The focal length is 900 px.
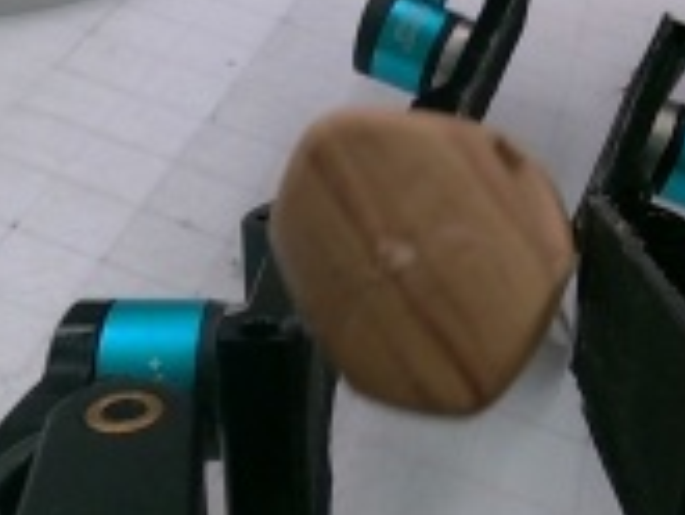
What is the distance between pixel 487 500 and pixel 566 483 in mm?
19

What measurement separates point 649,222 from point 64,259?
153 mm

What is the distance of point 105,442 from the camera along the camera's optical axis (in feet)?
0.217

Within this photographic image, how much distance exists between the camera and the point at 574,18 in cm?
32.9

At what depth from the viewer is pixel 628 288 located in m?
0.088

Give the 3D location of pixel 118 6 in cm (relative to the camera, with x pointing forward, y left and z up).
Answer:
(28.3, 7.1, 8.0)

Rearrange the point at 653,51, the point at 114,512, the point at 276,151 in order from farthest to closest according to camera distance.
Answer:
the point at 276,151
the point at 653,51
the point at 114,512

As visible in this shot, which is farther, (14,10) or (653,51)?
(14,10)

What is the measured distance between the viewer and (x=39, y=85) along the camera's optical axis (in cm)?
25.2

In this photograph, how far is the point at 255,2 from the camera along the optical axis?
0.298 meters

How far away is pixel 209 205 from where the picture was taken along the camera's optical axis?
0.232 meters

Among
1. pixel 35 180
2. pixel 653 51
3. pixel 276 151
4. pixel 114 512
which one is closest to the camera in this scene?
pixel 114 512

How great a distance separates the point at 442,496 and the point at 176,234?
9.0cm

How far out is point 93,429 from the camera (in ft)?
0.222

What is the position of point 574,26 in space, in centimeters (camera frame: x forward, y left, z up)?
(32.4, -8.5, 8.5)

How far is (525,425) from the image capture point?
0.204 meters

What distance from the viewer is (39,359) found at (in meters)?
0.193

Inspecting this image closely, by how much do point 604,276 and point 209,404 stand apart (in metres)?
0.044

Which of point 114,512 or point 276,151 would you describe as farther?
point 276,151

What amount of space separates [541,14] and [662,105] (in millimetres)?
201

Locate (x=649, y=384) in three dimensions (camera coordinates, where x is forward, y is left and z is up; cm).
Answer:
(8.3, -2.8, -1.2)

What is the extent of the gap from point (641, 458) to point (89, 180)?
0.583 ft
